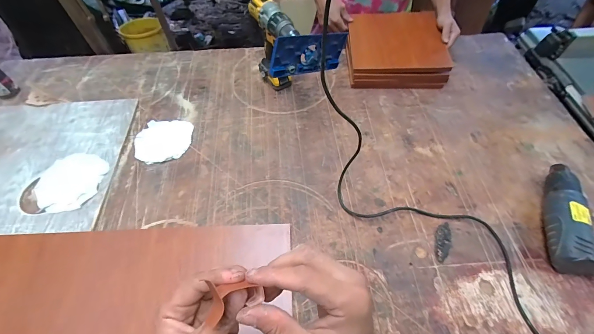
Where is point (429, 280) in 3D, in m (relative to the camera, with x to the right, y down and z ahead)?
(0.270, 0.232, 0.571)

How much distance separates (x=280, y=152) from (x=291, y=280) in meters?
0.569

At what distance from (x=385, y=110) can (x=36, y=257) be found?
92.0 centimetres

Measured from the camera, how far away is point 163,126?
2.629ft

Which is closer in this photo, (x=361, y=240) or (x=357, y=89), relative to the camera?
(x=361, y=240)

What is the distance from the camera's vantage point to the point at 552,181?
0.639 m

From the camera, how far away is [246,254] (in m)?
0.573

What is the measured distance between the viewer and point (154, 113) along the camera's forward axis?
838 mm

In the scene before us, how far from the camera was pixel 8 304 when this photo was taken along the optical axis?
51.8 centimetres

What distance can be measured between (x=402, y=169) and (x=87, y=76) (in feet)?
3.361

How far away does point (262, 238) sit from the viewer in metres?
0.596

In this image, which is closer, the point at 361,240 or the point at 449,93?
the point at 361,240

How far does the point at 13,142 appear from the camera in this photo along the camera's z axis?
2.498 ft

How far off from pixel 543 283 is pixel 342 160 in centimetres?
48.4

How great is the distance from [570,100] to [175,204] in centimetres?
115.0

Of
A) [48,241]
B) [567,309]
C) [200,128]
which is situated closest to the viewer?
[567,309]

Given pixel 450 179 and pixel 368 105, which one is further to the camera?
pixel 368 105

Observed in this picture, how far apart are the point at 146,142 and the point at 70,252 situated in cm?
31.3

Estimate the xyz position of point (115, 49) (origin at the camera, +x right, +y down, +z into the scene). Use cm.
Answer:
(-136.3, -88.3, 210.1)

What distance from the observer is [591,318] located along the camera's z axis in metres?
0.526

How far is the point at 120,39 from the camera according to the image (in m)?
2.112

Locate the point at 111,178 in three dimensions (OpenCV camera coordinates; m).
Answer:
(-0.469, 0.029, 0.708)

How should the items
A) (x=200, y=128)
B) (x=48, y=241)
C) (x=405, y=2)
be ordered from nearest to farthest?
(x=48, y=241) → (x=200, y=128) → (x=405, y=2)
